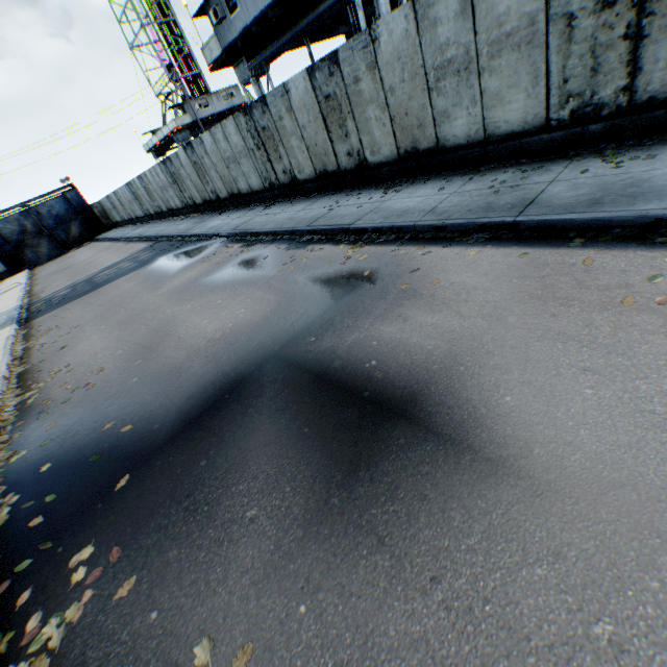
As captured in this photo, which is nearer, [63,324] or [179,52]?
[63,324]

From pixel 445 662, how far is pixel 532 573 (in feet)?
2.20

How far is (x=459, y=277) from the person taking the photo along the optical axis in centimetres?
471

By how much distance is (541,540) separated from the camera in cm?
202

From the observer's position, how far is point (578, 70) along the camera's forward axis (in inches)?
228

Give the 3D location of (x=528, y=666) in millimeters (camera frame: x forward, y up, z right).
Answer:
(1640, -1637, 961)

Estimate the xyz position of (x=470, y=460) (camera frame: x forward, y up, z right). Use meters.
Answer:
(2.56, -0.97, 1.05)

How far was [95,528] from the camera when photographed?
132 inches

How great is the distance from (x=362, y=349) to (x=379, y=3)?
46.1 feet

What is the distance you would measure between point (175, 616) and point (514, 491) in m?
2.57

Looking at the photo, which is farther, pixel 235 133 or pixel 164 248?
pixel 164 248

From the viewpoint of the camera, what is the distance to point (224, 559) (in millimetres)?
2627

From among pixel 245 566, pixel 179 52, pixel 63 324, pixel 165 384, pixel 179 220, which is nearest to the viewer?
pixel 245 566

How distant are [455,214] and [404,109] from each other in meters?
4.04

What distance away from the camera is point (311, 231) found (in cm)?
891

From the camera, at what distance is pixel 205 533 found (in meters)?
2.87

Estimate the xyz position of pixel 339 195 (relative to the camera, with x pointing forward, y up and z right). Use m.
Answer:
(10.90, 4.51, 0.19)

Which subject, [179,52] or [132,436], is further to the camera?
[179,52]

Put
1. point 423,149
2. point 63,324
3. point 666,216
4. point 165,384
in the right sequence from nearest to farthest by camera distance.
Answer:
point 666,216 < point 165,384 < point 423,149 < point 63,324

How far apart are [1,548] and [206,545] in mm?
2726

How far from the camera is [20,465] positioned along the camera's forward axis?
15.9 ft

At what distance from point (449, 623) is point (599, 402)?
1906mm

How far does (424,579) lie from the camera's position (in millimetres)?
2064
